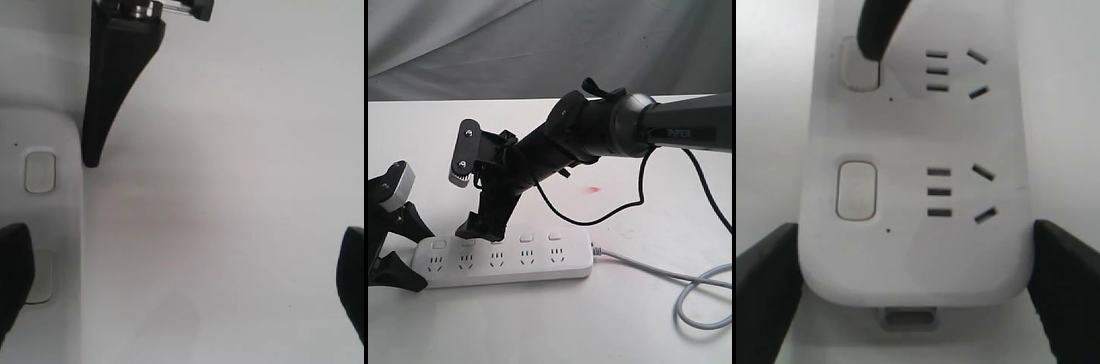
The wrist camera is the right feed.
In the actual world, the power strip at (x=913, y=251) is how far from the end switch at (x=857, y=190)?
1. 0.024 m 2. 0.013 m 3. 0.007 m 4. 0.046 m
1
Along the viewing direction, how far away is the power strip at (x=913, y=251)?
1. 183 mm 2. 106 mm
2
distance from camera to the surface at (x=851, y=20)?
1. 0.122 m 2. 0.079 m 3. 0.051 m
1
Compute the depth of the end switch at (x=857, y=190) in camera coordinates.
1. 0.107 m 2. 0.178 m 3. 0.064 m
1
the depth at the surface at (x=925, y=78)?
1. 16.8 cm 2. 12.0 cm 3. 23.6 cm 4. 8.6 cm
2
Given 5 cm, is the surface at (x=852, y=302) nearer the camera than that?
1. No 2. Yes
1
